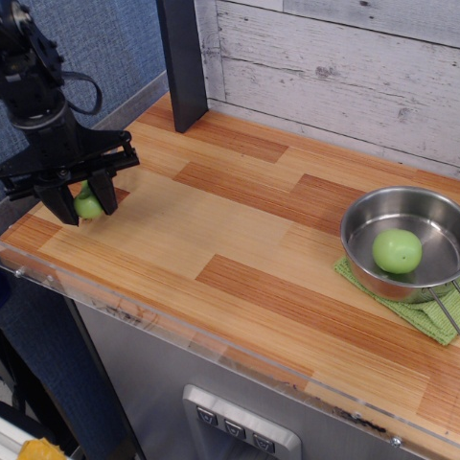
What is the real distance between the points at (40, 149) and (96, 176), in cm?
4.5
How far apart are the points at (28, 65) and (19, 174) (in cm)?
9.1
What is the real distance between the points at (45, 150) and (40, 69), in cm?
6.0
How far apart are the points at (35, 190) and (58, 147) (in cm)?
4.3
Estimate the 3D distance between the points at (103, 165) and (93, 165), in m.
0.008
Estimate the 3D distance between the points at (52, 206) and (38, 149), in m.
0.055
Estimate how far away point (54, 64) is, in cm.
38.4
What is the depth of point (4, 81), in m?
0.365
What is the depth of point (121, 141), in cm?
43.5
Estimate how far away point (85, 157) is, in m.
0.429
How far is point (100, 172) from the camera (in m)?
0.440
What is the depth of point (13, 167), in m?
0.427
